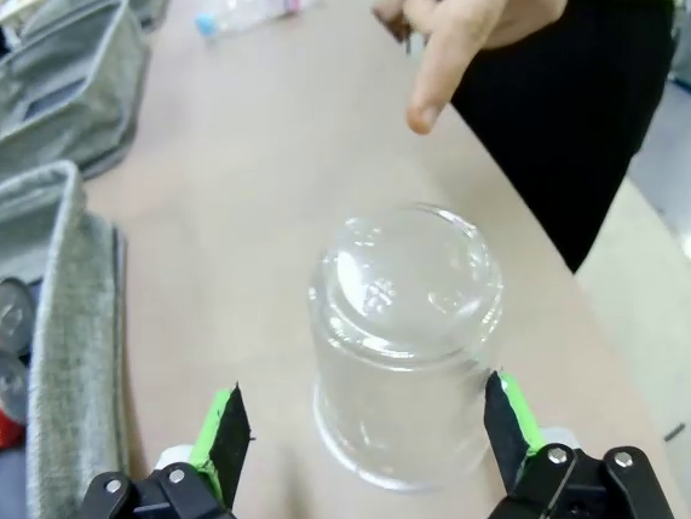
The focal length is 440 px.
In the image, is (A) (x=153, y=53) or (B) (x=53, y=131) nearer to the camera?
(B) (x=53, y=131)

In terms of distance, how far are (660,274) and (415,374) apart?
1.545m

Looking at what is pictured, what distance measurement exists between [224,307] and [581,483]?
8.32 inches

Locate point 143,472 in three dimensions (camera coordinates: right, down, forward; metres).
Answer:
(-0.105, 0.109, 0.193)

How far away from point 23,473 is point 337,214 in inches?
10.10

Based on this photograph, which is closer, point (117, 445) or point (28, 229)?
point (117, 445)

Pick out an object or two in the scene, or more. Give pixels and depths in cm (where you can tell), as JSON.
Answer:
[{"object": "bottle", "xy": [252, 3], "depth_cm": 48.1}, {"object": "clear cup", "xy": [402, 338]}]

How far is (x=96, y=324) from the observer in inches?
8.58

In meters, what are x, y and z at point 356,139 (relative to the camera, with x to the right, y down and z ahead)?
(0.008, -0.093, 0.334)

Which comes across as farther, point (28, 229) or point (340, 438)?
point (28, 229)

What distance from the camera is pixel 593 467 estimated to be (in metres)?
0.090

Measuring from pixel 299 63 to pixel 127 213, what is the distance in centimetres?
23.4

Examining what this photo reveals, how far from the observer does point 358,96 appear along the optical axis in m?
0.374

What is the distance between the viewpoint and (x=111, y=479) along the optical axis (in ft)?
0.289

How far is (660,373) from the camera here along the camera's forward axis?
3.394ft

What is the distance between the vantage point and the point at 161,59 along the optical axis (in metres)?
0.490

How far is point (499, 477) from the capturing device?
178 millimetres

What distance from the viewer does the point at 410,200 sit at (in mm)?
289
